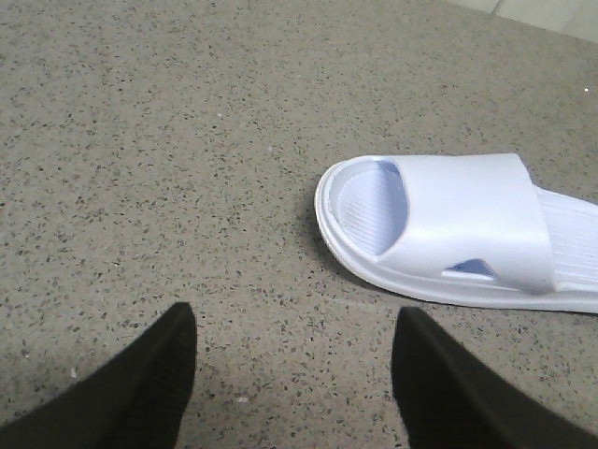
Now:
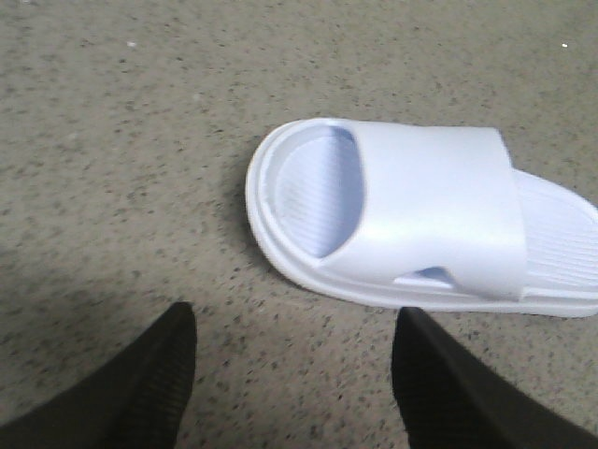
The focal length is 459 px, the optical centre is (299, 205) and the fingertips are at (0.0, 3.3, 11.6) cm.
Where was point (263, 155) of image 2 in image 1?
[326, 181]
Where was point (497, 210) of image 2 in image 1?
[521, 212]
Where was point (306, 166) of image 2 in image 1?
[360, 191]
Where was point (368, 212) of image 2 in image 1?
[412, 218]
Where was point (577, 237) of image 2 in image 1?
out of view
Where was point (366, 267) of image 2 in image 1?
[416, 261]
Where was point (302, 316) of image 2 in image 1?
[368, 308]
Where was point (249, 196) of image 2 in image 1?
[317, 210]
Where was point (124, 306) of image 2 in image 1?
[232, 295]
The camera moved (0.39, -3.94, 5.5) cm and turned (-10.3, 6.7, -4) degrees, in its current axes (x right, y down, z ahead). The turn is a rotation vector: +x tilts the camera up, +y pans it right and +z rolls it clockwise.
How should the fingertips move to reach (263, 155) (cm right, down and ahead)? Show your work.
Same point in image 1: (326, 181)
Lens distortion: small
Without the rotation = (326, 181) rotated by (10.3, -6.7, 4) degrees = (277, 97)
Shift in y = 97 - 155 = -58 px
Pixels from centre = 97 - 205 = -108 px
Depth = (focal length · move down - pixels from centre · move ahead) / shift = (459 · (-3.94) - (-108) · 5.5) / (-58) = (-1808.46 - (-594)) / (-58) = -1214.46 / (-58) = 20.9 cm
Right of the camera = (x - centre x) · depth / focal length = (263 - 299) · 20.9 / 459 = -1.6 cm
Down from the camera = (y - centre y) · depth / focal length = (155 - 205) · 20.9 / 459 = -2.3 cm
From the fingertips = (right, down, depth) - fingertips = (-1.6, -2.3, 20.9) - (0.0, 3.3, 11.6) = (-1.6, -5.6, 9.3) cm
Between the fingers? no
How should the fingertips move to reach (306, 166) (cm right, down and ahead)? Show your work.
Same point in image 1: (360, 191)
Lens distortion: small
Without the rotation = (360, 191) rotated by (10.3, -6.7, 4) degrees = (310, 110)
Shift in y = 110 - 166 = -56 px
Pixels from centre = 110 - 205 = -95 px
Depth = (focal length · move down - pixels from centre · move ahead) / shift = (459 · (-3.94) - (-95) · 5.5) / (-56) = (-1808.46 - (-522.5)) / (-56) = -1285.96 / (-56) = 23.0 cm
Right of the camera = (x - centre x) · depth / focal length = (306 - 299) · 23.0 / 459 = 0.4 cm
Down from the camera = (y - centre y) · depth / focal length = (166 - 205) · 23.0 / 459 = -2.0 cm
From the fingertips = (right, down, depth) - fingertips = (0.4, -2.0, 23.0) - (0.0, 3.3, 11.6) = (0.4, -5.3, 11.4) cm
Between the fingers? no
